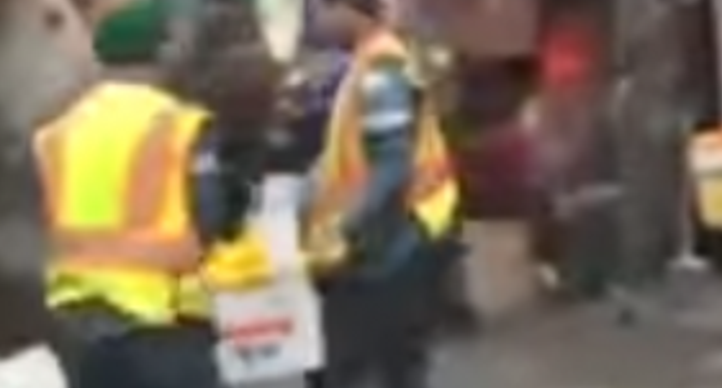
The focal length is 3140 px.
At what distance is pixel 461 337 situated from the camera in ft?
52.3

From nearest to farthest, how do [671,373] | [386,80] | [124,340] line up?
[124,340] < [386,80] < [671,373]

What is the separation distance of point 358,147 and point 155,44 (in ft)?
4.21

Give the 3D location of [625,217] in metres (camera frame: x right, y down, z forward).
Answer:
(1.40, 0.12, 16.57)

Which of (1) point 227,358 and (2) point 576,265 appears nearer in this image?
(1) point 227,358

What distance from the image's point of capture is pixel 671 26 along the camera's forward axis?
16570mm

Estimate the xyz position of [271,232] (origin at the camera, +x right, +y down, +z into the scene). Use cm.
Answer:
(-29, 12, 1022)

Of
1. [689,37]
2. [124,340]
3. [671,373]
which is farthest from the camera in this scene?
[689,37]

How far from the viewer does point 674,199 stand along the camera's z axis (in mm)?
16598

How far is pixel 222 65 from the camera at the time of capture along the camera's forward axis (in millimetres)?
14564

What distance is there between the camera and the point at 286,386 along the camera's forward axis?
1250 centimetres

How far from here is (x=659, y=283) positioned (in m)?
16.5

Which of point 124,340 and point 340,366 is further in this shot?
point 340,366

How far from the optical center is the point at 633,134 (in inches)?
650

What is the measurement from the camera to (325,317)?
9248mm

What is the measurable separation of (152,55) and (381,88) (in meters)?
1.21

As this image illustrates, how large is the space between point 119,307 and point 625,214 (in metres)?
9.40

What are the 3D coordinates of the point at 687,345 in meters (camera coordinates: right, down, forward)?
(1.49, 0.69, 14.31)

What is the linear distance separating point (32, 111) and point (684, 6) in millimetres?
7479

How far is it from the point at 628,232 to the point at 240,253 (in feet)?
22.1

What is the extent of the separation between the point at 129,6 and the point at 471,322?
325 inches

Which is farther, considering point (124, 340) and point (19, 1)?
point (19, 1)

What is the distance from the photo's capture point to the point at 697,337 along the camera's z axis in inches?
574
